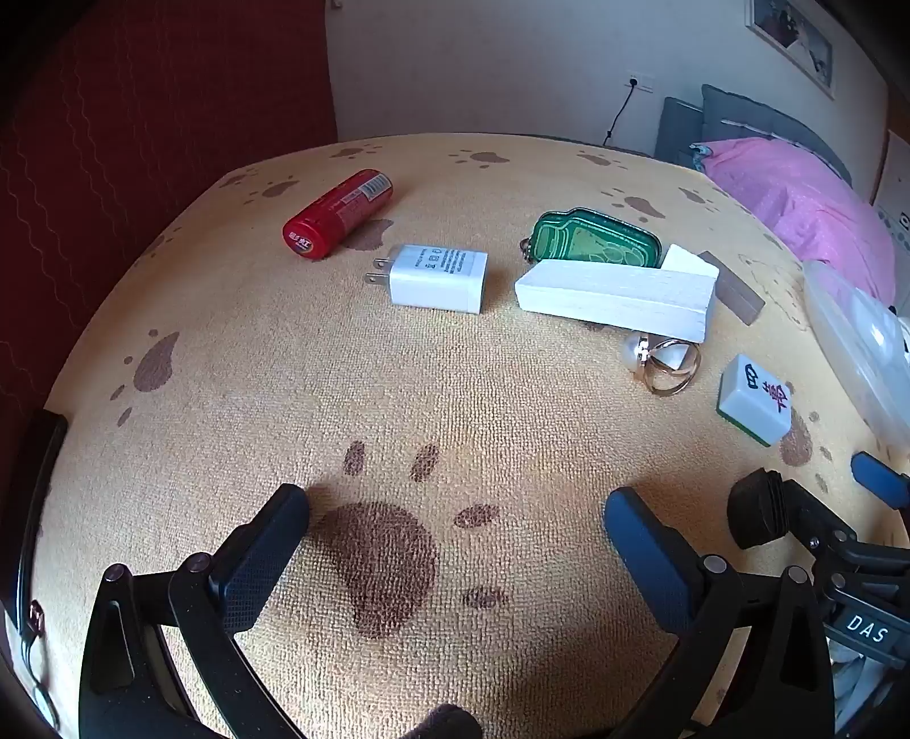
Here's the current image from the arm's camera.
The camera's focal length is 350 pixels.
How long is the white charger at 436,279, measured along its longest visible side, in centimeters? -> Probably 4.4 cm.
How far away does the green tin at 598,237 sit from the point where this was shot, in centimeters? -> 14.8 cm, roughly.
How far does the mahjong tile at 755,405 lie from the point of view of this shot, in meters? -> Its depth is about 0.114 m.
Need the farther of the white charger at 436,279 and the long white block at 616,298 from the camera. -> the white charger
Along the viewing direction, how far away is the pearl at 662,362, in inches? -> It's 5.9 in away.
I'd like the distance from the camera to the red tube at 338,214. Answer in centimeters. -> I'd say 18.9 cm.
